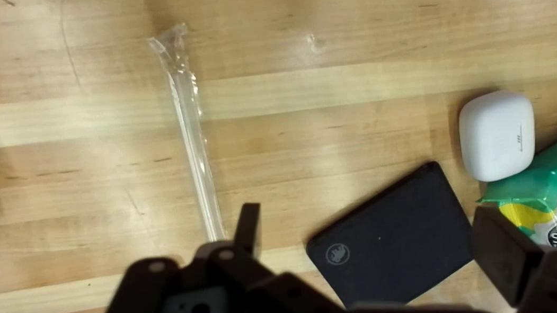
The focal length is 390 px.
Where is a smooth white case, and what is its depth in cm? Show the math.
Pixel: (497, 115)
Opposite edges: (494, 92), (500, 179)
Apparent size = sqrt((500 - 494)^2 + (179 - 92)^2) = 87 px
Physical size: about 6.1 cm
Depth = focal length * physical size / apparent size = 390 * 6.1 / 87 = 27.3 cm
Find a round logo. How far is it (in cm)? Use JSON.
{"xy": [337, 254], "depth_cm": 29.6}
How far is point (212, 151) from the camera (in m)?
0.265
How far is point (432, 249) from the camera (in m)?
0.304
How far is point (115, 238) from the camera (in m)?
0.278
